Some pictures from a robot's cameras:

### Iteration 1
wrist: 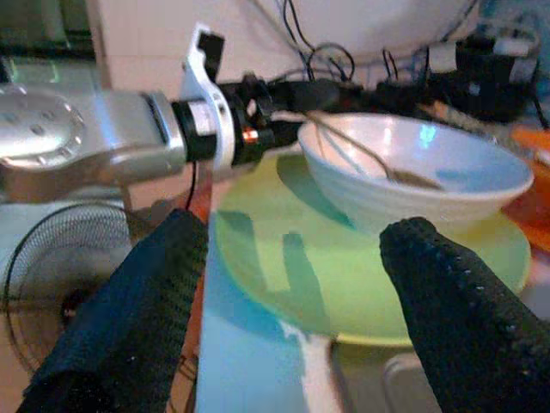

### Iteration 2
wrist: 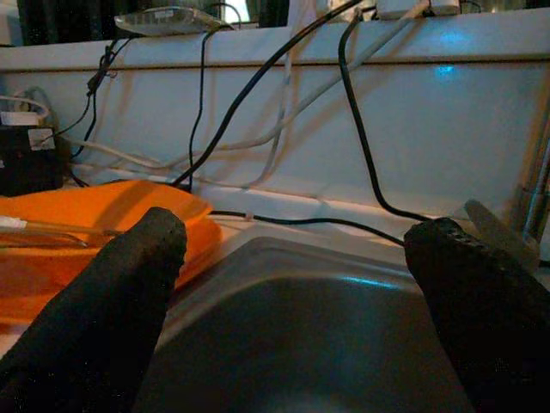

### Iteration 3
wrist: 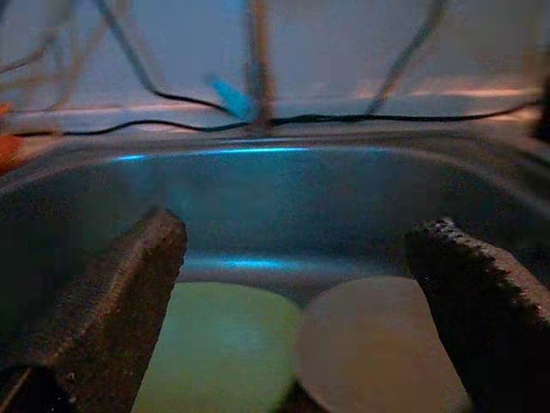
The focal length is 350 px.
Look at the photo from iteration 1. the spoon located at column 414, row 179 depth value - 11 inches
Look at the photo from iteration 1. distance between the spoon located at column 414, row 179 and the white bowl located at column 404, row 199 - 4 inches
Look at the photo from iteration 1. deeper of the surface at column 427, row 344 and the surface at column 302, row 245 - the surface at column 302, row 245
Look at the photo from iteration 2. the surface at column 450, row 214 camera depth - 14 inches
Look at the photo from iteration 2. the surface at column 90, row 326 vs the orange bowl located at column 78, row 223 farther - the orange bowl located at column 78, row 223
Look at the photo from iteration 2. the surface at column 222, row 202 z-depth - 19 inches
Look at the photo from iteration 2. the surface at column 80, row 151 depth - 23 inches
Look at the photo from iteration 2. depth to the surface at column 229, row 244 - 15 inches
